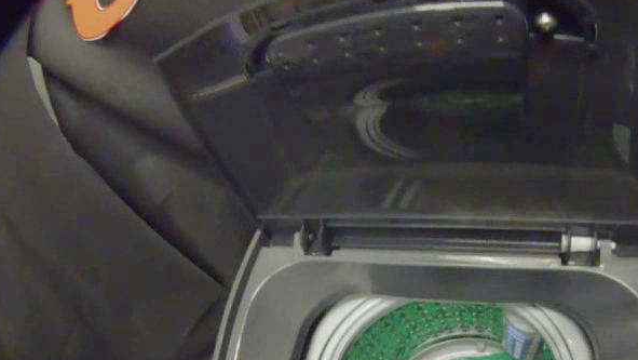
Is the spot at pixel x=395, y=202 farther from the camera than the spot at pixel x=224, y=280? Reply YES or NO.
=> NO
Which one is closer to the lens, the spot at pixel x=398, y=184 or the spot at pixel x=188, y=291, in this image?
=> the spot at pixel x=398, y=184
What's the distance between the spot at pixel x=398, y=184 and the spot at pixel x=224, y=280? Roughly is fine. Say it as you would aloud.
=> ninety-four centimetres
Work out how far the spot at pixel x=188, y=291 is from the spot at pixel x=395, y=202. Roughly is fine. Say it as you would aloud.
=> eighty-seven centimetres
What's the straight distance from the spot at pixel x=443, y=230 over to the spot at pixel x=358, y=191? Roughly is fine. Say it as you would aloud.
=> seven centimetres
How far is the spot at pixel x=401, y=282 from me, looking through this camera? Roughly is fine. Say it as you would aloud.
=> twenty-six centimetres
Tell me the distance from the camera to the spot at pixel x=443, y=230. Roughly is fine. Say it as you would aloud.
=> twenty-five centimetres
